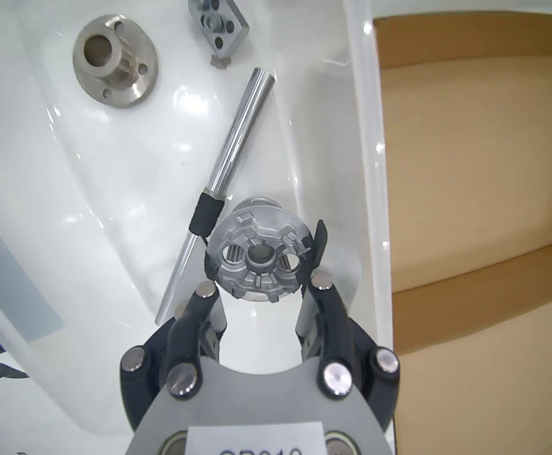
i wonder if the ribbed cylindrical hub at (x=254, y=241) is wider than 110 mm
Options: No | Yes

No

What's the distance between the long steel rod at (x=235, y=142) and the round flange at (x=114, y=71)?
Options: 37 mm | 56 mm | 24 mm | 87 mm

87 mm

